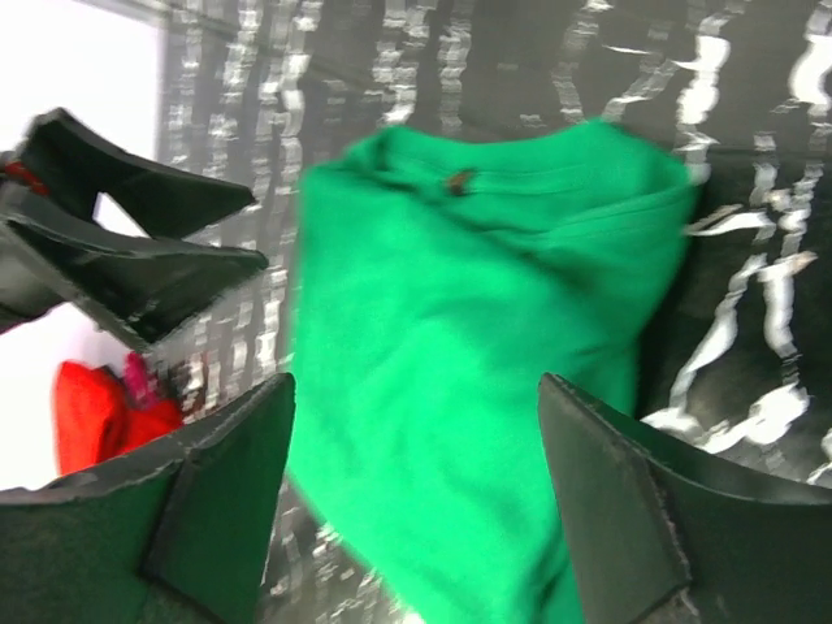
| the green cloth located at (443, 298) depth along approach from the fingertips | 7cm |
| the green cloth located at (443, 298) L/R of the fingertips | Right |
